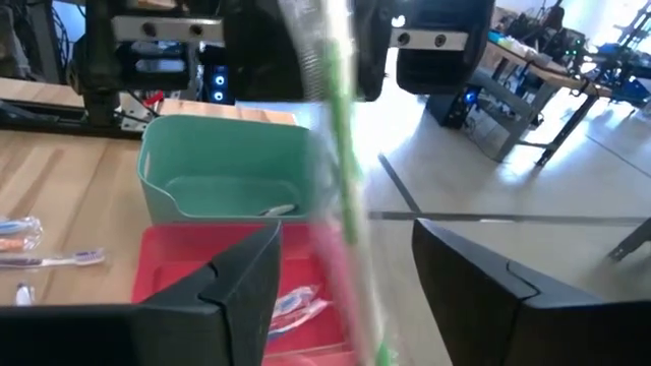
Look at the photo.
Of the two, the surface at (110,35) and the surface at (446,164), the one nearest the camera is the surface at (110,35).
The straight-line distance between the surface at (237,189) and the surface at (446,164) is 2.45 m.
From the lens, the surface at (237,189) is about 0.59 m away.
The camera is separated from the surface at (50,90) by 0.68 m.
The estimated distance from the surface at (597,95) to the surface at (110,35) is 3.69 m.
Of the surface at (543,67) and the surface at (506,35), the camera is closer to the surface at (543,67).
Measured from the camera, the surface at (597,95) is 2.82 m away.
